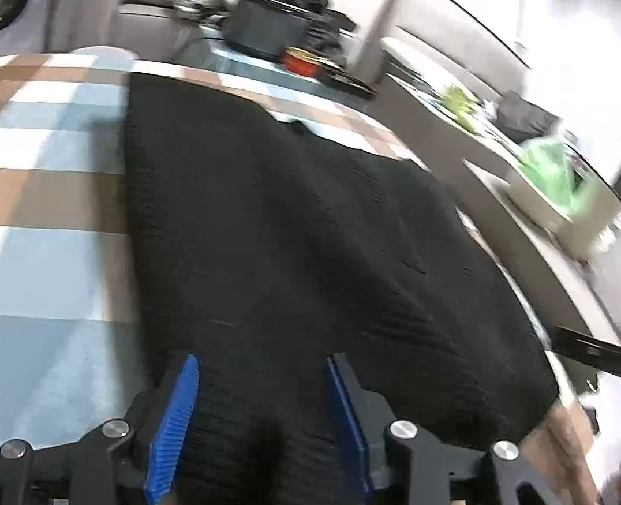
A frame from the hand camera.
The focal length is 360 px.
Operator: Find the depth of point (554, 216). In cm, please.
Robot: Roughly 48.8 centimetres from the viewpoint.
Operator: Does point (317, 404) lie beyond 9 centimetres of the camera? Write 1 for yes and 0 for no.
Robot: 1
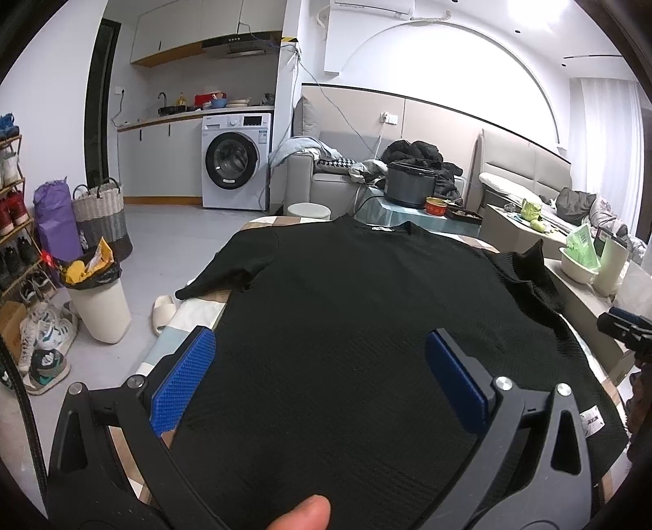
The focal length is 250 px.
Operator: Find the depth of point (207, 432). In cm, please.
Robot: Roughly 20.4 centimetres from the viewpoint.
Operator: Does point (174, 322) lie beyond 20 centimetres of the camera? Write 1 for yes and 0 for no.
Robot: 1
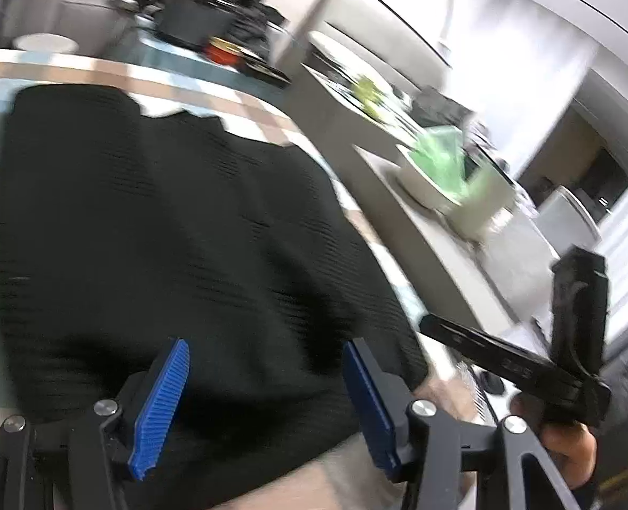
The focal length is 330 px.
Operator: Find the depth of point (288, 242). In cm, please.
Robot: Roughly 31.8 centimetres from the viewpoint.
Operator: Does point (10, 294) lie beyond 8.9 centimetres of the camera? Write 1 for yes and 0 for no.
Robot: 1
